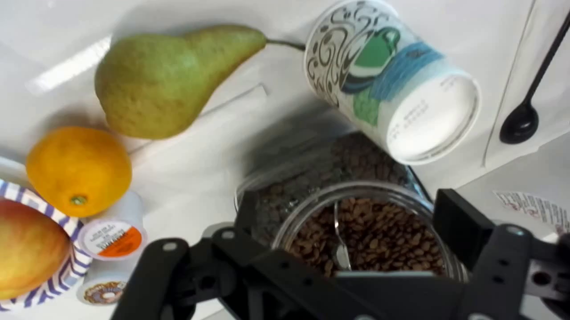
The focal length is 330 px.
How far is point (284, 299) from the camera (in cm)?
8.3
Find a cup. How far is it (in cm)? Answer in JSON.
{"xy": [392, 83], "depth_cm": 18.2}
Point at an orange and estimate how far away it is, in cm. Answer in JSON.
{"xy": [78, 161], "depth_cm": 21.2}
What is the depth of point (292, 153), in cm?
29.1
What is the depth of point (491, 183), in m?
0.414
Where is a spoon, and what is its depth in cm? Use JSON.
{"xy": [341, 258], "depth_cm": 27.8}
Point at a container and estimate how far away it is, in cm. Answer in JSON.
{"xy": [383, 191], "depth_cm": 21.1}
